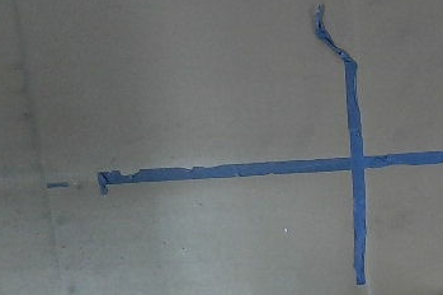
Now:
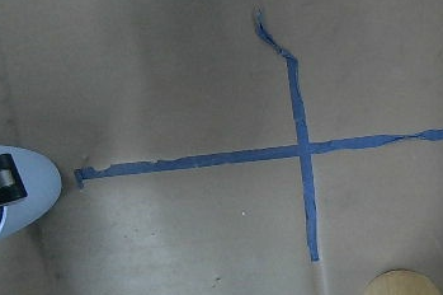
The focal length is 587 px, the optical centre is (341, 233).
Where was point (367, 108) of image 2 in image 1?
[430, 121]
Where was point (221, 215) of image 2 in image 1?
[260, 230]
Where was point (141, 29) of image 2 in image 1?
[184, 20]
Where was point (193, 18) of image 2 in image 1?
[243, 11]
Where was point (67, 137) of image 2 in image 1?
[92, 137]
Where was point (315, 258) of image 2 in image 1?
[361, 281]
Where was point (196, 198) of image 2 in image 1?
[233, 211]
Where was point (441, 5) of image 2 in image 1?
out of view
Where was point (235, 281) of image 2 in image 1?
out of view
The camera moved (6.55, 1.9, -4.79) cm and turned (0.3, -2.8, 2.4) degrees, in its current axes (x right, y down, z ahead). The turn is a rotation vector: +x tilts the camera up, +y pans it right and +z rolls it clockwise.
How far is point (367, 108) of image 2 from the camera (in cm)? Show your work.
Match in image 1: (430, 121)
Lens distortion: small
Corrected for the turn = (430, 121) rotated by (-0.3, 2.8, -2.4) degrees = (455, 119)
Parallax in x = 455 - 367 = 88 px
Pixels from centre = 455 - 341 = 114 px
Depth = (focal length * move right - pixels from centre * move ahead) / parallax = (587 * 6.55 - 114 * (-4.79)) / 88 = (3844.85 - (-546.06)) / 88 = 4390.91 / 88 = 49.9 cm
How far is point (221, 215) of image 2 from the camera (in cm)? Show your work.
Match in image 1: (260, 230)
Lens distortion: small
Corrected for the turn = (260, 230) rotated by (-0.3, 2.8, -2.4) degrees = (289, 236)
Parallax in x = 289 - 221 = 68 px
Pixels from centre = 289 - 341 = -52 px
Depth = (focal length * move right - pixels from centre * move ahead) / parallax = (587 * 6.55 - (-52) * (-4.79)) / 68 = (3844.85 - 249.08) / 68 = 3595.77 / 68 = 52.9 cm
